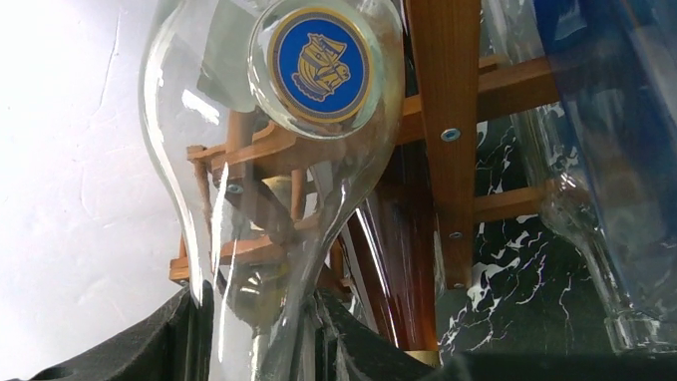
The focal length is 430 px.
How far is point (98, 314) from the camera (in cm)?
63.2
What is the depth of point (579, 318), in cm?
26.7
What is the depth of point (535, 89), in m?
0.162
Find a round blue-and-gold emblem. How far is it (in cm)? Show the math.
Position in the image: (318, 47)
Endpoints: (273, 74), (368, 56)
Span in pixels = sqrt((368 - 273)^2 + (74 - 56)^2) = 97 px
Actual span: about 2.6 cm
Distance from the camera = focal length * actual span / span in pixels = 430 * 2.6 / 97 = 11.5 cm
